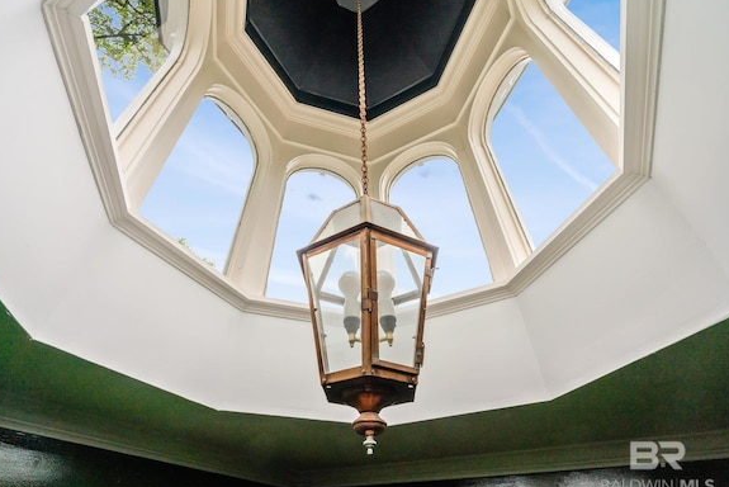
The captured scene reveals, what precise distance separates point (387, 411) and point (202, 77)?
2.33 metres

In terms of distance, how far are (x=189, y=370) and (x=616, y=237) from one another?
218 cm

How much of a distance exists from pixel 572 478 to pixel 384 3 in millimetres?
3365

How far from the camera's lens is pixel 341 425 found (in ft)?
9.07

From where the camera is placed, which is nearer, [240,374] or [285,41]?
[240,374]

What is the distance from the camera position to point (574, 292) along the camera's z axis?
2272 millimetres

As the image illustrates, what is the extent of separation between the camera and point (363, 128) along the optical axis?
1.73 metres

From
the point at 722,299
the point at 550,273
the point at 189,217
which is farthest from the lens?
the point at 189,217

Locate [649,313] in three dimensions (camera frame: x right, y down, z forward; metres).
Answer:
(1.17, 0.29, 1.94)

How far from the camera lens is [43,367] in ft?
6.57

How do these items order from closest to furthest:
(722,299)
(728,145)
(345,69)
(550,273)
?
1. (728,145)
2. (722,299)
3. (550,273)
4. (345,69)

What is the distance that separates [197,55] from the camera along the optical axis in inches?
110

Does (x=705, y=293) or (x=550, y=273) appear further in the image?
(x=550, y=273)

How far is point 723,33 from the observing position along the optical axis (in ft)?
4.13

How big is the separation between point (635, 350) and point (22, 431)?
2.98m

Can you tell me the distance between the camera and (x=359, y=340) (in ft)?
4.05

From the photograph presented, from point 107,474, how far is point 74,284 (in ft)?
4.76

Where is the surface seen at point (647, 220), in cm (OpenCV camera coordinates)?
(114, -9, 192)

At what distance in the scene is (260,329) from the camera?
8.95 ft

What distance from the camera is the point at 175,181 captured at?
2811mm

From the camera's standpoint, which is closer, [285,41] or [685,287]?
[685,287]

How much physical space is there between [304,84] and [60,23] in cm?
216

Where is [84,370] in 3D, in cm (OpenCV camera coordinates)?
(-127, 58, 206)
